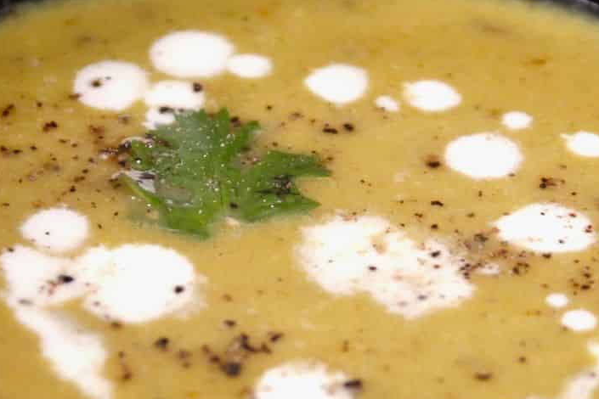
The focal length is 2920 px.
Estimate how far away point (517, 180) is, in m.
0.351
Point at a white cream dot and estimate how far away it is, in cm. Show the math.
Pixel: (382, 265)
Opposite edges: (301, 240), (473, 292)
Apparent span = √((473 - 301)² + (292 - 240)²) = 180 px
True span ≈ 2.1 cm
Depth = focal length × true span / apparent span = 2920 × 2.1 / 180 = 34.1 cm
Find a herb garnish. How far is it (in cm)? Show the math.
Pixel: (213, 172)
Opposite edges: (124, 161), (328, 175)
Apparent span = √((328 - 124)² + (175 - 161)²) = 204 px
True span ≈ 2.4 cm
Depth = focal length × true span / apparent span = 2920 × 2.4 / 204 = 34.4 cm
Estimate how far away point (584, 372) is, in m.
0.322
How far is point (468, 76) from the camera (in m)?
0.370
